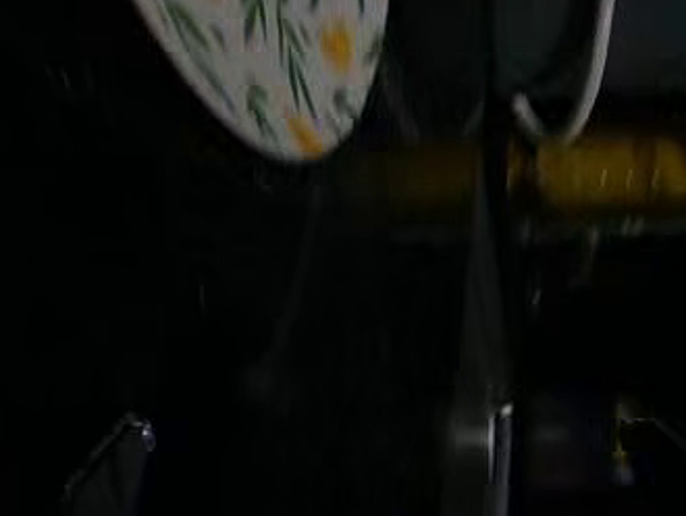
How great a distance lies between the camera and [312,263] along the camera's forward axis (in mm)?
225

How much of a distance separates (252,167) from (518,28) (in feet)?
1.330

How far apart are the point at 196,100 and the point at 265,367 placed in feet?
0.202

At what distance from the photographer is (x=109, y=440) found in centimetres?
10.0

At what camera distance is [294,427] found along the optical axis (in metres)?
0.205

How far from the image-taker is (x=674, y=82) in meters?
0.554

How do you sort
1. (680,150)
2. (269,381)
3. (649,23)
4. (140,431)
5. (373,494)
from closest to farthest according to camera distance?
1. (140,431)
2. (269,381)
3. (373,494)
4. (649,23)
5. (680,150)

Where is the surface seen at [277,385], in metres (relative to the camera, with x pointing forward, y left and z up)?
(0.197, 0.015, -0.030)

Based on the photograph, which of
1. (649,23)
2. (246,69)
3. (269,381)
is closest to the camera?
(246,69)

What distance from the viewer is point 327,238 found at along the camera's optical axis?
236 mm

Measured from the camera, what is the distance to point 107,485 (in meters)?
0.092

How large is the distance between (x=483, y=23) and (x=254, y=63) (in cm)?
39.4

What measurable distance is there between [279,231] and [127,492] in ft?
0.356

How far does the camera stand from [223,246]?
172 millimetres

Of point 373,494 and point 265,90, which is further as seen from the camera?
point 373,494

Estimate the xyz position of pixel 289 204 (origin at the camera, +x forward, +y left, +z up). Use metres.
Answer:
(0.209, 0.013, 0.013)

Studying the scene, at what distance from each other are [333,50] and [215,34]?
65 mm

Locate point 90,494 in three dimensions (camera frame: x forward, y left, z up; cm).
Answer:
(8.7, 2.7, -2.5)

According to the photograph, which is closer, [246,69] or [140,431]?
[140,431]

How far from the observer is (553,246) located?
76.7 cm

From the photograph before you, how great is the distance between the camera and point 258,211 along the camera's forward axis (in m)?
0.191

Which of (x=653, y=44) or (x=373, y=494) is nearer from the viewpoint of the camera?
(x=373, y=494)

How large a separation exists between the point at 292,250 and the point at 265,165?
2.5 cm
